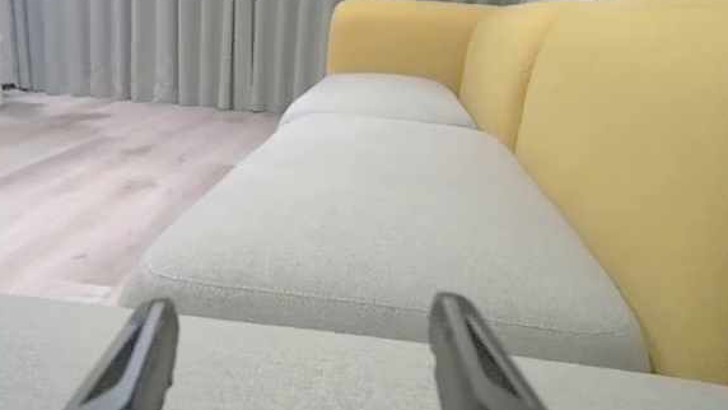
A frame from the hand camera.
Prompt: If you stretched a string from point (430, 37) straight to point (159, 119), how long would it be?
Response: 1.41m.

Prompt: Please report the distance between the lens and point (588, 302).
Response: 0.68m.

Prompt: In this image, which is closer: point (383, 36) or point (415, 196)?
Response: Point (415, 196).

Prompt: What's the camera depth reading for point (430, 37)?
Response: 2.72m.

Prompt: Camera-wise, point (159, 119) or point (245, 145), which is closer?
Response: Point (245, 145).

Prompt: How far does the camera sit from point (50, 136)?
Response: 2.57m.

